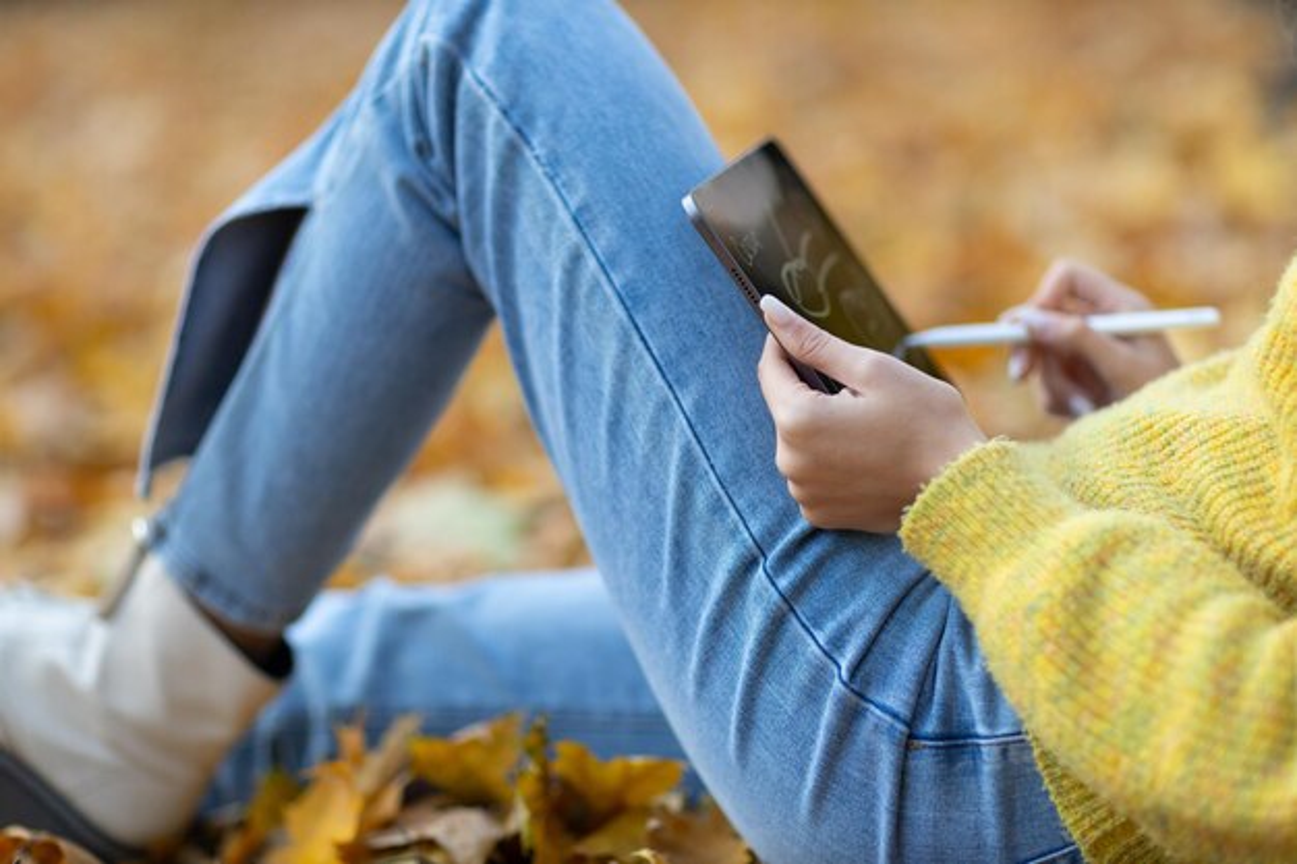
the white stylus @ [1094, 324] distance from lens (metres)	1.23
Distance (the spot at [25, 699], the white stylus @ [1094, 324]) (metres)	0.58
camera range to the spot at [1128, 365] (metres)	1.23
